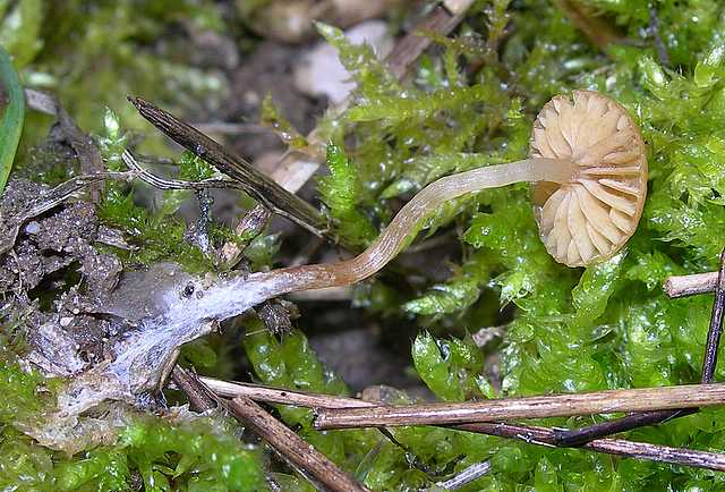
1. Give me the range from the camera to the tan mushroom cap at pixel (593, 181). Reply in plain English.
Its depth is about 8.9cm.
2. Report the point-to-point distance between the point at (7, 219) and the mushroom stem at pixel (411, 223). Reply in plain English.
3.0cm or so.
3. Guess how far the point at (235, 237) is from the lens. Reply in plain English.
Roughly 8.9cm.
4. Tell me the distance between the camera and the mushroom stem at pixel (411, 223). Reply in plain English.
It's about 9.1cm away.
5. How far is it from the wood fragment at pixel (237, 169) over to the mushroom at pixel (562, 204)? Reply in plain English.
approx 2.5cm
6. Work out how far the wood fragment at pixel (237, 169) is from the camera's viewpoint. Reply in plain English.
Estimated at 9.1cm.
